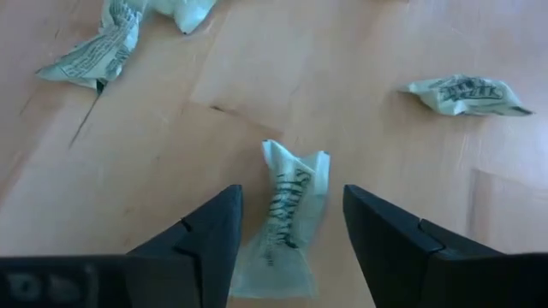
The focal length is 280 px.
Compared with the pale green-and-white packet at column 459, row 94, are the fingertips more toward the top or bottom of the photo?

bottom

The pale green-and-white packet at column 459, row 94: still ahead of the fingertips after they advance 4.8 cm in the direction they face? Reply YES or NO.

NO

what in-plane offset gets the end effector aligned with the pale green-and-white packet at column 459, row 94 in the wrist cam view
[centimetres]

7.6 to the right and 3.6 up

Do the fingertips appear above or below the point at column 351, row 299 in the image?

above

